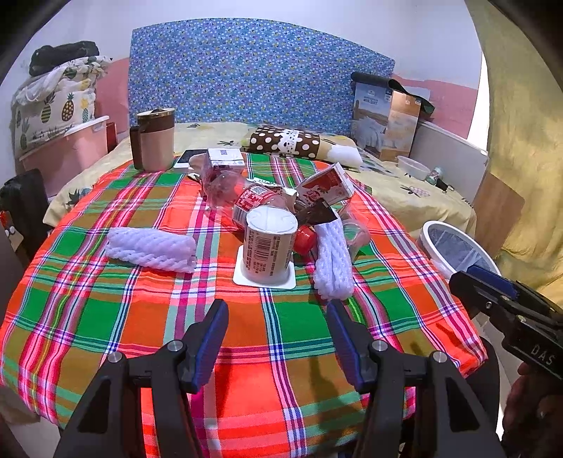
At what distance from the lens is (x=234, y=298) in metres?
0.19

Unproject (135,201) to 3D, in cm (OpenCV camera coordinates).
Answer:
(-23.2, -7.4, 29.0)

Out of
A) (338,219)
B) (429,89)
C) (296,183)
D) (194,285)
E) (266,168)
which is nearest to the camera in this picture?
(194,285)

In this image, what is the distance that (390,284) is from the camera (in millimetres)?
227

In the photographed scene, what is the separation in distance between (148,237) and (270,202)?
134 millimetres

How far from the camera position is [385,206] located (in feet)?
2.29

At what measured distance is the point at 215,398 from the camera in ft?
0.38

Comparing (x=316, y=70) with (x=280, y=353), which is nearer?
(x=280, y=353)

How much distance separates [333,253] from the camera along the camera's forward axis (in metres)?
0.20

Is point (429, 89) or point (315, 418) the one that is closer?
point (315, 418)

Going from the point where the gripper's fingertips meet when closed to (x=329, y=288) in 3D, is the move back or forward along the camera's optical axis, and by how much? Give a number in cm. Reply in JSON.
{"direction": "forward", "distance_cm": 5.3}

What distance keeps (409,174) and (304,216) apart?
116.0 cm

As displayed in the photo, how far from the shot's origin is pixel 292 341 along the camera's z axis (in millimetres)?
161

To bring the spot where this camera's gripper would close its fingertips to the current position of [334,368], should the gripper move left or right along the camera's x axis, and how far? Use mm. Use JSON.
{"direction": "right", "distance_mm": 43}

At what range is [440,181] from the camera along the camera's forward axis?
989 millimetres

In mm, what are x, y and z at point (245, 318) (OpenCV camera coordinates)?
(-28, 59, 172)

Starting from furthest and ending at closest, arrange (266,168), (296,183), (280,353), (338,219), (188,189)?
(266,168), (296,183), (188,189), (338,219), (280,353)

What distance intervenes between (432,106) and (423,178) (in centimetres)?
58.4

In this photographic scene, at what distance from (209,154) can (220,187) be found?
0.202 ft

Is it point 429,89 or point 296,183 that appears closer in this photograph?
point 296,183

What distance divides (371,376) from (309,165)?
0.49 m

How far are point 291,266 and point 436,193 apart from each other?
106.2 centimetres

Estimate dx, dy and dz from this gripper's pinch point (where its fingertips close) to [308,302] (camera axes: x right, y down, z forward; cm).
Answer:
(2.8, 1.7, 6.6)

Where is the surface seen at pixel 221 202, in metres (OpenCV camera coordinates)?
(-0.071, -0.055, 0.255)

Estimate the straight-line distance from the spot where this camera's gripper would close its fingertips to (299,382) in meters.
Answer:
0.06

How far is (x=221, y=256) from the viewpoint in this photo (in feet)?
0.75

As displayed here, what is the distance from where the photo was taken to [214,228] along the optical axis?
26.6cm
